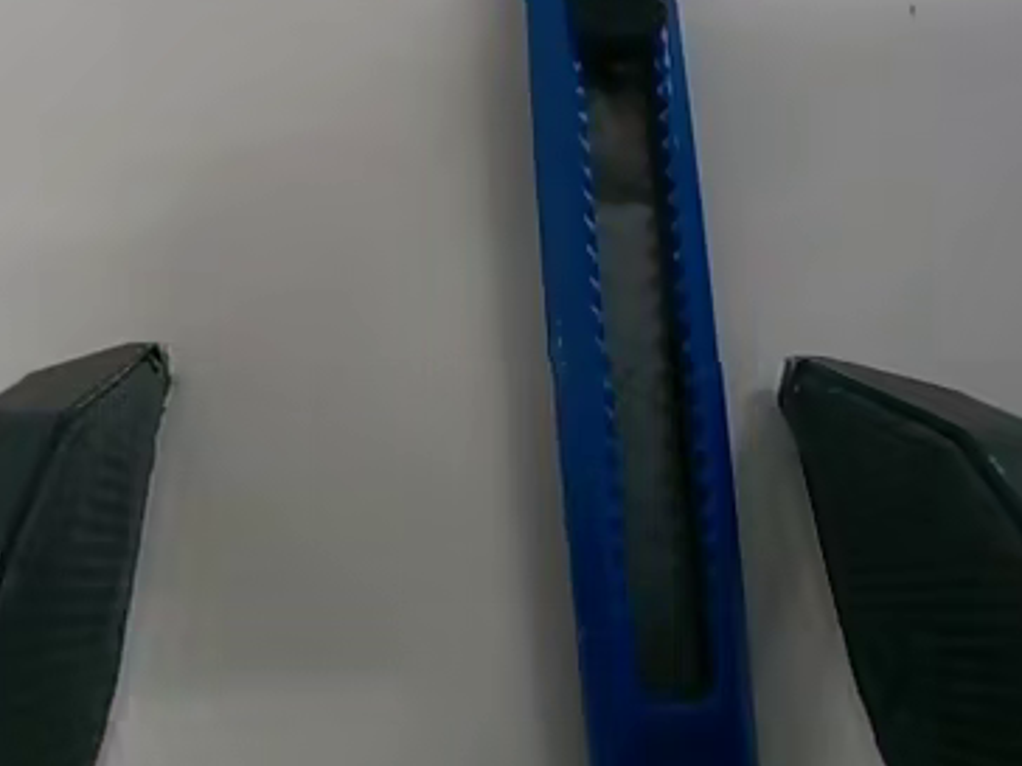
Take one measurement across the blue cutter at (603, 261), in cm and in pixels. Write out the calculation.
Real size ≈ 1.4 cm
Edges: (541, 267), (704, 252)
Size in pixels = √((704 − 541)² + (267 − 252)²) = 164 px
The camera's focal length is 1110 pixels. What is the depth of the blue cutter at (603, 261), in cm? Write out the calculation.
Distance = focal length × real size / size in pixels = 1110 × 1.4 / 164 = 9.5 cm
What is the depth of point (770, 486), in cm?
9.5
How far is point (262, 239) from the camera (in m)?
0.104
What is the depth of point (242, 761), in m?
0.089
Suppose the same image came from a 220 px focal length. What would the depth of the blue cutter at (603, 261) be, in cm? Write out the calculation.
Distance = focal length × real size / size in pixels = 220 × 1.4 / 164 = 1.9 cm
